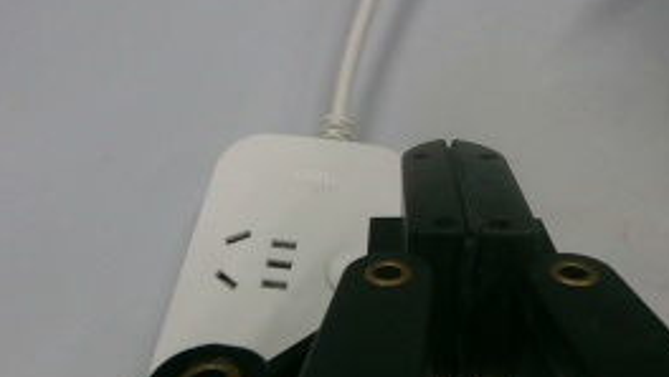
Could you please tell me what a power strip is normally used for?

Plugging in electrical devices

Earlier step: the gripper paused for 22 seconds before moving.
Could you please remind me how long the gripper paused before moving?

22 seconds

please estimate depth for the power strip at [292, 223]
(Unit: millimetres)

That's 174 mm.

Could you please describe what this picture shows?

A black robotic gripper with brass-coloured rings at its joints is over a white power strip with a cable, on a plain pale grey surface.

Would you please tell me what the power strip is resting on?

The power strip is on a plain pale grey surface.

